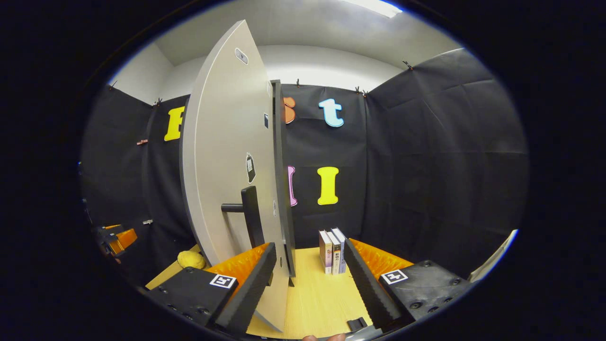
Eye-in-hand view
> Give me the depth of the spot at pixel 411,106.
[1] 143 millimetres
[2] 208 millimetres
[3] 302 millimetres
3
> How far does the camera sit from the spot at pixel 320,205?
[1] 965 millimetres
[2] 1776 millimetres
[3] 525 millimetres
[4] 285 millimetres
3
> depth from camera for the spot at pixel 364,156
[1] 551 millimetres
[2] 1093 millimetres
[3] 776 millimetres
1
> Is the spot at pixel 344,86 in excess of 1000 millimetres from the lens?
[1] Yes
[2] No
2
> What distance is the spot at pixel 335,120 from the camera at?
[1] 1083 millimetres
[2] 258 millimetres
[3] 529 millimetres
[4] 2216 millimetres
3
